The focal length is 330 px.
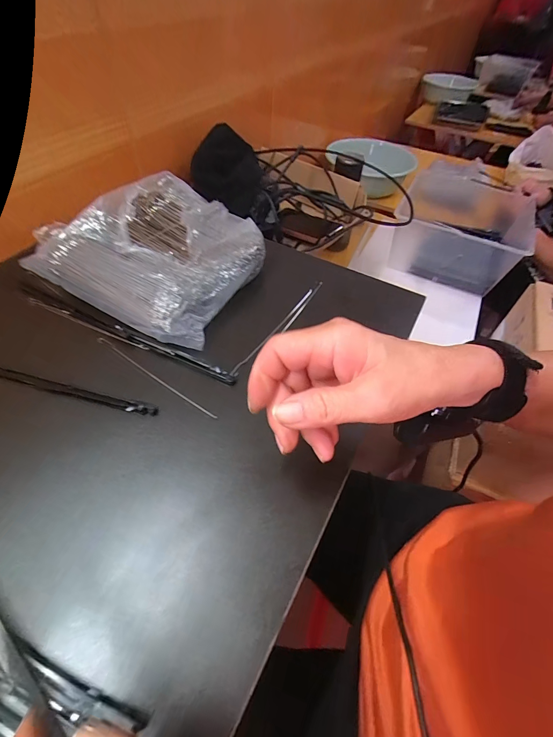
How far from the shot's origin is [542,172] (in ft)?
3.345

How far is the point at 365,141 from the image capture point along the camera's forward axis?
120.2 cm

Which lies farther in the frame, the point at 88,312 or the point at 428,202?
the point at 428,202

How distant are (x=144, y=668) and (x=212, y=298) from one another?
1.017ft

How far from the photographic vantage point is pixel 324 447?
0.217 metres

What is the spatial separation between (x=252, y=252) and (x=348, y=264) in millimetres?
573

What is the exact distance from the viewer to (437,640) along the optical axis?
0.252m

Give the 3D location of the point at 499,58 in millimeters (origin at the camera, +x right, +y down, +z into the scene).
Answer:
(1288, -1797, 1917)

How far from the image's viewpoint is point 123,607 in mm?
219

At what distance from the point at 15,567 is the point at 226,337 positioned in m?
0.393

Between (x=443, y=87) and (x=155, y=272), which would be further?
(x=443, y=87)

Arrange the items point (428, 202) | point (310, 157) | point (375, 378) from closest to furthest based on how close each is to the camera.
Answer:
1. point (375, 378)
2. point (310, 157)
3. point (428, 202)

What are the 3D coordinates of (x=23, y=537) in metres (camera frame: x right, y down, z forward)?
(-0.175, 0.117, 0.229)

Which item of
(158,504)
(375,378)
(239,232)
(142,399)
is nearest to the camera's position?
(375,378)

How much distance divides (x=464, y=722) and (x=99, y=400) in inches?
13.82

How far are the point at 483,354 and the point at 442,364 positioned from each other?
0.042 metres

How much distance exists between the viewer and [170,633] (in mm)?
218

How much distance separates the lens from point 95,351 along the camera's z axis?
0.347m

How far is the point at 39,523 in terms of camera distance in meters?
0.237

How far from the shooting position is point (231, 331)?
1.791ft

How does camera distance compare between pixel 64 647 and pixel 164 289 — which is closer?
pixel 64 647

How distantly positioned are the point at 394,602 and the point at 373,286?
36.4 cm

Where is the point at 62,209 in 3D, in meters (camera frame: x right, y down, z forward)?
(-0.431, -0.321, 0.667)
